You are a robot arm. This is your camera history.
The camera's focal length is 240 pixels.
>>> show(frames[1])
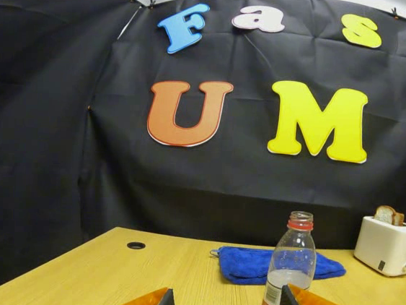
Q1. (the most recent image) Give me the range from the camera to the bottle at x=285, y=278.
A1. about 8.1 in

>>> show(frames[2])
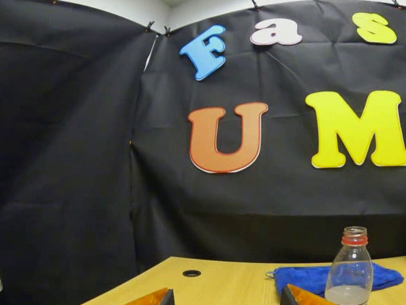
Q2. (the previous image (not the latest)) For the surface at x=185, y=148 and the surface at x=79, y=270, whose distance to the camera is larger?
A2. the surface at x=185, y=148

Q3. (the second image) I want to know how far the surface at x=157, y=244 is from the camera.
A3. about 30.1 in

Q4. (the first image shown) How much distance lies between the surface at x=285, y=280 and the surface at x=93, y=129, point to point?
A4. about 31.4 in

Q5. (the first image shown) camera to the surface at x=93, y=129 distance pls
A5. about 30.4 in

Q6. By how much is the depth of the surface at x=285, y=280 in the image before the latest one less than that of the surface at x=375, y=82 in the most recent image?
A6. 16.0 in

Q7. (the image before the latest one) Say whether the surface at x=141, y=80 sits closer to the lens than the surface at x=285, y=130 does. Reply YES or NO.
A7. NO

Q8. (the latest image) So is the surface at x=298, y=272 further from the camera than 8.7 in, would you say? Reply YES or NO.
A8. YES

